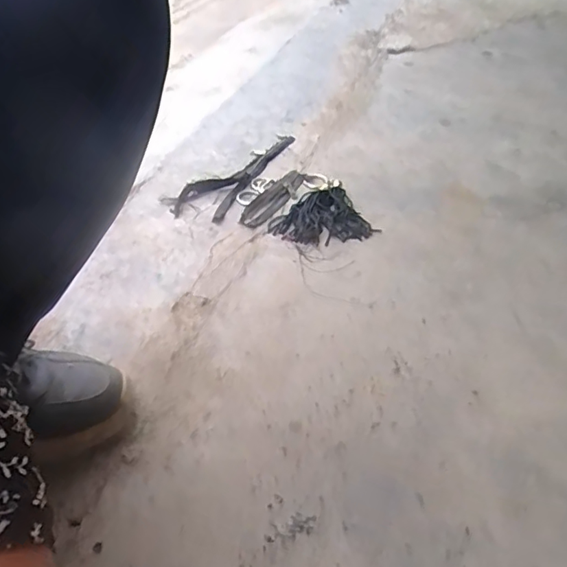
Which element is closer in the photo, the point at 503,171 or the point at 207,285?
the point at 207,285

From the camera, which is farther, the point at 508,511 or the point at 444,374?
the point at 444,374

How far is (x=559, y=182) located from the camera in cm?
96.0

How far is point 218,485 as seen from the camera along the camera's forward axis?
488mm

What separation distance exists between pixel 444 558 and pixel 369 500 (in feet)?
0.24

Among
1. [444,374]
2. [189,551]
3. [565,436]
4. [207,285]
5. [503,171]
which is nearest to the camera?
[189,551]

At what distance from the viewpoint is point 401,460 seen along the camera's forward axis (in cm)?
50.9

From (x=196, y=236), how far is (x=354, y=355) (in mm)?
302

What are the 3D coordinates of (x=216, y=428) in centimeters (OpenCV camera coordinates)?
(-6.6, 14.3, 53.4)

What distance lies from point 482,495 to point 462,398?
10.8 cm

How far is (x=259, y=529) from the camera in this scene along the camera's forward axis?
45.5 cm

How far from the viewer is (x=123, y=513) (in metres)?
0.46

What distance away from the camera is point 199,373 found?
1.921 ft

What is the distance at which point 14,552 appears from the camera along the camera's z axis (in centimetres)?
20.7

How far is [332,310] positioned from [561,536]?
33.5 centimetres

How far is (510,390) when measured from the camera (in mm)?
564

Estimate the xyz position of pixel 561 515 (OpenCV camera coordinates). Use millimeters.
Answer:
(239, 199, 467)

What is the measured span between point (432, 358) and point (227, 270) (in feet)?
0.93

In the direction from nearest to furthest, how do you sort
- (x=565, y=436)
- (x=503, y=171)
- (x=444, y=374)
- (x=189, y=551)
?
(x=189, y=551) < (x=565, y=436) < (x=444, y=374) < (x=503, y=171)

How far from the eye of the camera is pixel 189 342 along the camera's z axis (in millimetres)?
618

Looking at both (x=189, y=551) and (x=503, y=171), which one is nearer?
(x=189, y=551)

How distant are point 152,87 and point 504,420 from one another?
449 millimetres

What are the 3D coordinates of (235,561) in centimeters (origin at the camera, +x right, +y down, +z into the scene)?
(-3.9, 22.1, 43.3)
